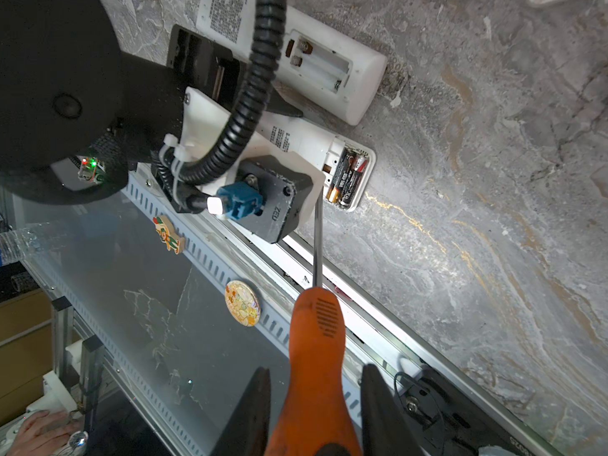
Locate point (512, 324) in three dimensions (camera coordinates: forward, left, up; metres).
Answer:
(0.207, -0.158, -0.069)

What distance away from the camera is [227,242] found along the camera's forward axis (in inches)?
13.27

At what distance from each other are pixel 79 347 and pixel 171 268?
0.446 metres

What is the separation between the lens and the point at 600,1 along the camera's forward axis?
0.144m

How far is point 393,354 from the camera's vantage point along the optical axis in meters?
0.267

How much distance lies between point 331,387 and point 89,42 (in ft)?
0.394

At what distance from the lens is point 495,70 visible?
6.80 inches

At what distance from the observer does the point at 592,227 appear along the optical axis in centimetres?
17.0

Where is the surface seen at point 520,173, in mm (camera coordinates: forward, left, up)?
(180, -144, 34)

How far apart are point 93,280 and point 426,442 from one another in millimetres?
602

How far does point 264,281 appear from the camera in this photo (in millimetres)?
321

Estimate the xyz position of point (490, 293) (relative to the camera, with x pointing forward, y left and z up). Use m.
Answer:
(0.209, -0.142, -0.047)

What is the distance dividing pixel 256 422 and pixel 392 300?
0.204 m

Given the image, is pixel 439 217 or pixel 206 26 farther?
pixel 206 26

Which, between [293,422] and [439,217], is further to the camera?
[439,217]

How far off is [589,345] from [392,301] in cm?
13.4

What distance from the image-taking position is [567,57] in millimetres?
155

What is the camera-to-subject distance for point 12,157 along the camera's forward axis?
8.1cm

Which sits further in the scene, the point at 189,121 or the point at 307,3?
the point at 307,3

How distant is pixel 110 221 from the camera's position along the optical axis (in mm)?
460

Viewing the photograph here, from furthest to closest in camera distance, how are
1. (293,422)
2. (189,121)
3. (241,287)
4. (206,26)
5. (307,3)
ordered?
1. (241,287)
2. (206,26)
3. (307,3)
4. (189,121)
5. (293,422)

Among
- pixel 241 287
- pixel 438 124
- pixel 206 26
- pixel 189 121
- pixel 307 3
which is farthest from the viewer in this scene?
pixel 241 287

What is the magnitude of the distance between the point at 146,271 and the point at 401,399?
393 millimetres
